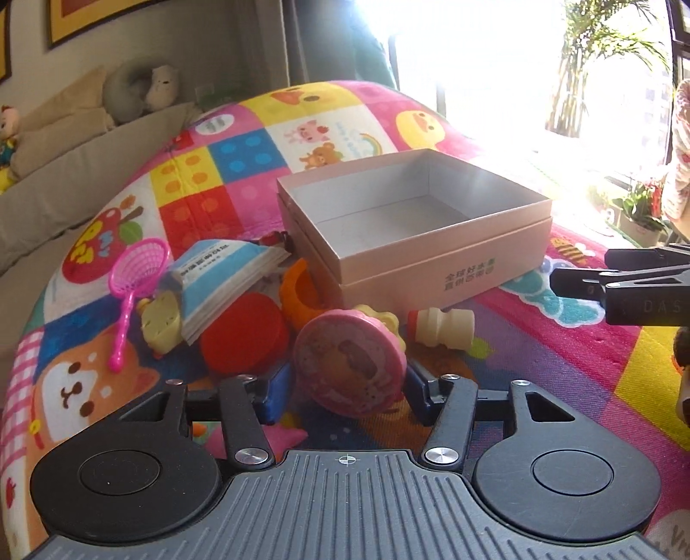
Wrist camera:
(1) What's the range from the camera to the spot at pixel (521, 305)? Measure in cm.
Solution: Somewhere near 22.5 centimeters.
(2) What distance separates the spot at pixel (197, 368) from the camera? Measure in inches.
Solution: It's 8.3 inches away.
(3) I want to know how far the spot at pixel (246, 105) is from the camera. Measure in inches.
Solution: Looks like 20.0 inches.
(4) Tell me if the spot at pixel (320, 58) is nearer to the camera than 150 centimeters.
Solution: Yes.
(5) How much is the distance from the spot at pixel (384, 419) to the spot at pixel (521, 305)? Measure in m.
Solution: Approximately 0.142 meters.
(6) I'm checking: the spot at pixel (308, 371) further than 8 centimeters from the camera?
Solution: Yes.
